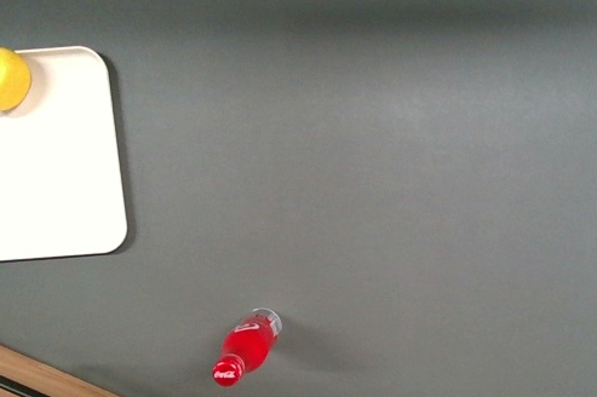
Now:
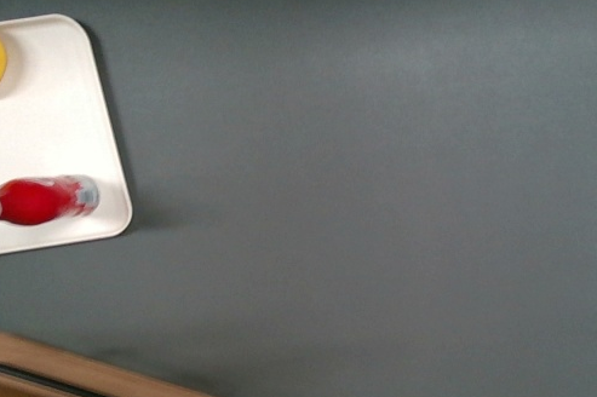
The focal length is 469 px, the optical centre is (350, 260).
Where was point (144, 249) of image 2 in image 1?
[134, 269]
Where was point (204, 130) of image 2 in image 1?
[203, 159]
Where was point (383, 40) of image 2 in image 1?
[379, 89]
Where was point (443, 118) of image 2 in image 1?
[433, 165]
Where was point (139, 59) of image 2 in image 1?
[151, 91]
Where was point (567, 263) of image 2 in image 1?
[551, 316]
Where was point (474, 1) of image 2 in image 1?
[467, 60]
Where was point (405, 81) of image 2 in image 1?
[398, 128]
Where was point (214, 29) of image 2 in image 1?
[223, 69]
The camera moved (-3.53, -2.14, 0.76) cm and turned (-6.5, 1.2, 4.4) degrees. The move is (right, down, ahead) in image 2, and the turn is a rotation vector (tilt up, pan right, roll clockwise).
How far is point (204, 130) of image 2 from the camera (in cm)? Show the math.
Match in image 1: (203, 159)
Lens distortion: small
Without the rotation = (203, 159) rotated by (6.5, -1.2, -4.4) degrees = (178, 113)
Parallax in x = 178 - 204 = -26 px
Pixels from centre = 178 - 350 = -172 px
Depth = (focal length × move right - pixels from centre × move ahead) / parallax = (469 × (-3.53) - (-172) × 0.76) / (-26) = (-1655.57 - (-130.72)) / (-26) = -1524.85 / (-26) = 58.6 cm
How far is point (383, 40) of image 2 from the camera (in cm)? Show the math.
Match in image 1: (379, 89)
Lens distortion: small
Without the rotation = (379, 89) rotated by (6.5, -1.2, -4.4) degrees = (354, 25)
Parallax in x = 354 - 383 = -29 px
Pixels from centre = 354 - 350 = 4 px
Depth = (focal length × move right - pixels from centre × move ahead) / parallax = (469 × (-3.53) - 4 × 0.76) / (-29) = (-1655.57 - 3.04) / (-29) = -1658.61 / (-29) = 57.2 cm
